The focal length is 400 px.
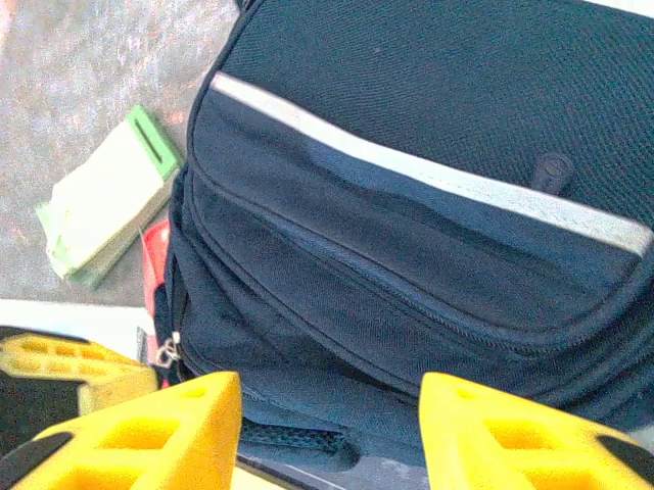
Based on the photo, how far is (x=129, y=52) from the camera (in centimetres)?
41.4

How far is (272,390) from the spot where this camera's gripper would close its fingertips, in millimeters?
79

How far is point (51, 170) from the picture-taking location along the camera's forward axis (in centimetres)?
42.8

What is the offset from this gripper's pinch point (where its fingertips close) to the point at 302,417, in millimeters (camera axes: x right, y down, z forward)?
(-12, 40, 78)

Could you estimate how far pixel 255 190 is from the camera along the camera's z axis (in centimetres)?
20.2

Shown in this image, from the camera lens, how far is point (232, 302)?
0.204 meters

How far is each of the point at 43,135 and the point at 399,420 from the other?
1.646ft

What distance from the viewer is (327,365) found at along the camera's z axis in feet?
0.583

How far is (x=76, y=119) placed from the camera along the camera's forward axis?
42.9 cm

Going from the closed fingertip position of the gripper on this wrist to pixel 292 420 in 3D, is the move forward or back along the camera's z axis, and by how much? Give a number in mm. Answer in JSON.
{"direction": "forward", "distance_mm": 79}

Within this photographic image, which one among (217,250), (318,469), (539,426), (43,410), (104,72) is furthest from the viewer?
(104,72)

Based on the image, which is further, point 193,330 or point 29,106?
point 29,106

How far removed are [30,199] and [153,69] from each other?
20.4cm

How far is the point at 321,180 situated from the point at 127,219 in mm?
214

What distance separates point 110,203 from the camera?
1.112 feet

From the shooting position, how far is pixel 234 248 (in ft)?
0.668

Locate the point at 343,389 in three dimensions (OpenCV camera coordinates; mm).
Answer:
(5, 59, 160)

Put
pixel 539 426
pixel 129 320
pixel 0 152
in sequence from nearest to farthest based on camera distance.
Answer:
1. pixel 539 426
2. pixel 129 320
3. pixel 0 152

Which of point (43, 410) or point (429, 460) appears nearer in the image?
point (429, 460)

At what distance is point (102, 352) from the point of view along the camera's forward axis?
193 millimetres

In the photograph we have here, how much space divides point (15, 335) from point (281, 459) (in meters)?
0.131

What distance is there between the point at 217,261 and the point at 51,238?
229 millimetres

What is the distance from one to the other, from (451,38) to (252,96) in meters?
0.103

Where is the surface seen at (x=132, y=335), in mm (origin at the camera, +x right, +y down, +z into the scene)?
(-158, 74, 315)

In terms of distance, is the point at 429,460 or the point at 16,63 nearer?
the point at 429,460

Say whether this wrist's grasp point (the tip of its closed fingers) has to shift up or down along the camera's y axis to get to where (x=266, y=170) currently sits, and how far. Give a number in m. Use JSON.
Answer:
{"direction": "up", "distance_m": 0.071}

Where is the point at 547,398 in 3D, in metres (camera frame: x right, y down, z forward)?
(0.078, 0.057, 0.143)
